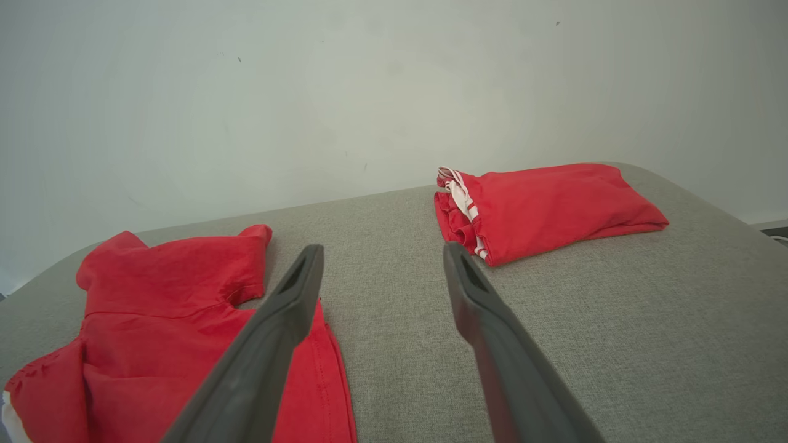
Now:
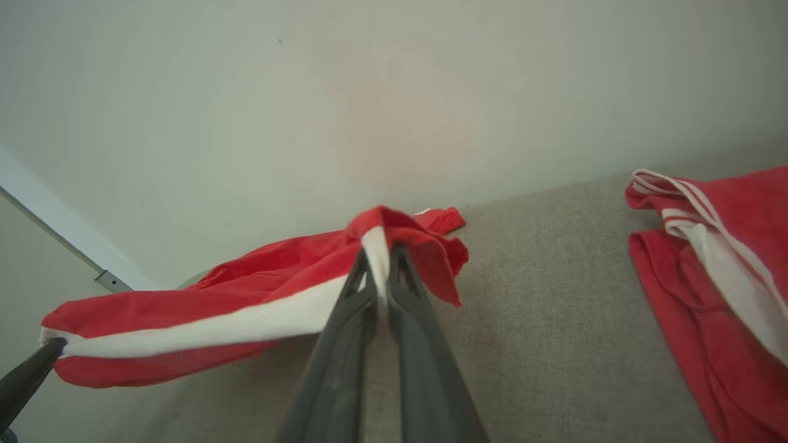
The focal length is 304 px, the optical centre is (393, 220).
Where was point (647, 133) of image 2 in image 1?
[471, 171]
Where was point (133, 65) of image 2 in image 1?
[116, 69]
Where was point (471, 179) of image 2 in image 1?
[372, 192]
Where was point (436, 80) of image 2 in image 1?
[354, 123]
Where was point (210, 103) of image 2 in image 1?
[179, 110]
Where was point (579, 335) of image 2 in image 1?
[408, 227]
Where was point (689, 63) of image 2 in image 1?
[487, 134]
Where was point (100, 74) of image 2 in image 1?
[79, 69]
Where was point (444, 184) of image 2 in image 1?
[354, 194]
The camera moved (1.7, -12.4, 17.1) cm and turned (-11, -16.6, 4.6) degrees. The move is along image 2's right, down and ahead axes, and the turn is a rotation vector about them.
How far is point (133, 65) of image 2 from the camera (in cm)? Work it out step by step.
In image 1: (116, 69)
Lens distortion: too large to triangulate
Depth by eye: about 44.0 cm
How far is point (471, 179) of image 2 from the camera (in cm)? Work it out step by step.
In image 1: (372, 192)
Lens distortion: small
Corrected for the turn = (372, 192) rotated by (11, 16.6, -4.6) degrees = (457, 128)
Disparity in y = 128 - 179 = -51 px
Pixels from centre = 128 - 220 = -92 px
Depth = (focal length * move down - pixels from centre * move ahead) / disparity = (304 * (-12.4) - (-92) * 17.1) / (-51) = (-3769.6 - (-1573.2)) / (-51) = -2196.4 / (-51) = 43.1 cm
